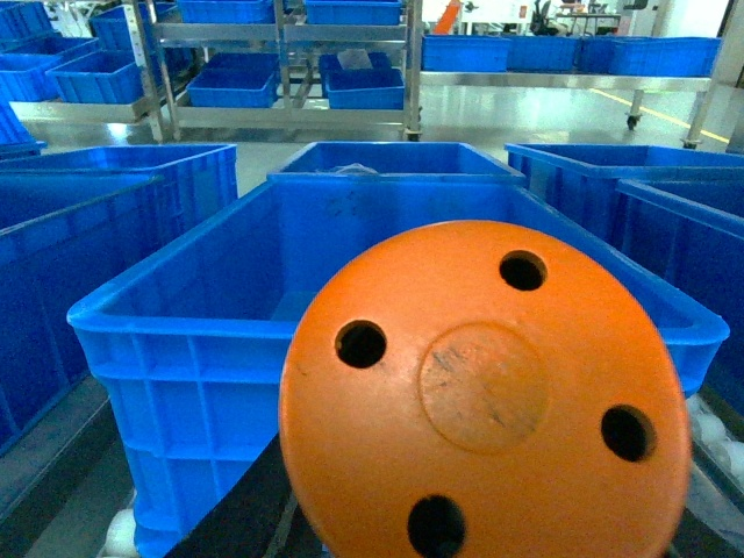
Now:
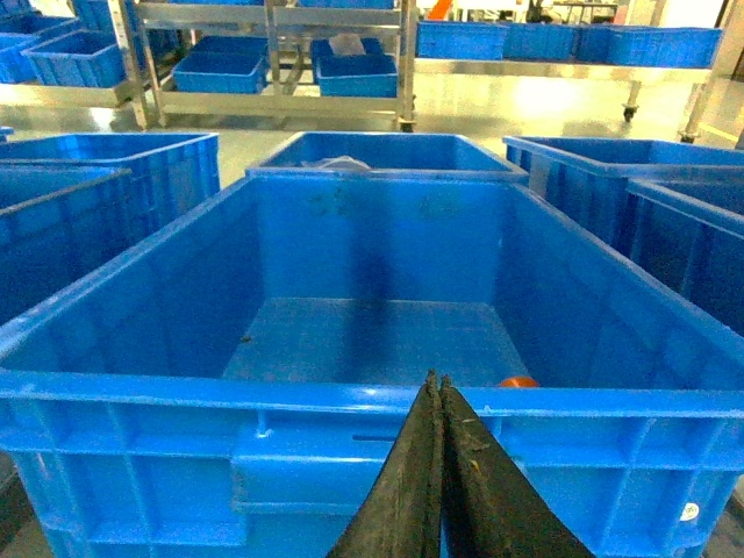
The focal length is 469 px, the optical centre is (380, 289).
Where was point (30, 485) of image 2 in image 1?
[120, 411]
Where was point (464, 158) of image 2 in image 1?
[467, 164]
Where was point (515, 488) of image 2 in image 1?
on the gripper
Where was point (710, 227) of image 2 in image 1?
[691, 221]
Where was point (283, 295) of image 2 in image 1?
[301, 290]
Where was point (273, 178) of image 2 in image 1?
[293, 182]
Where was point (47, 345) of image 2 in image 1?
[127, 306]
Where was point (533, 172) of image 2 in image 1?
[533, 176]
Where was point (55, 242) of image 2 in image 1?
[102, 239]
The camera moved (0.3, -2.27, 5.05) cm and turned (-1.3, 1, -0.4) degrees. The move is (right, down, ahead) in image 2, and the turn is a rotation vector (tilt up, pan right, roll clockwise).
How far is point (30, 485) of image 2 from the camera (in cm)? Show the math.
Same point in image 1: (120, 411)
Lens distortion: small
Without the rotation = (120, 411) rotated by (1.3, -1, 0.4) degrees = (110, 399)
Shift in y = 399 - 485 = -86 px
Pixels from centre = 399 - 289 = 110 px
Depth = (focal length · move down - pixels from centre · move ahead) / shift = (469 · (-2.27) - 110 · 5.05) / (-86) = (-1064.63 - 555.5) / (-86) = -1620.13 / (-86) = 18.8 cm
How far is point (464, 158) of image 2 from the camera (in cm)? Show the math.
Same point in image 1: (467, 164)
Lens distortion: small
Without the rotation = (467, 164) rotated by (1.3, -1, 0.4) degrees = (460, 154)
Shift in x = 460 - 464 = -4 px, too small to triangulate
Depth ≈ 89.0 cm
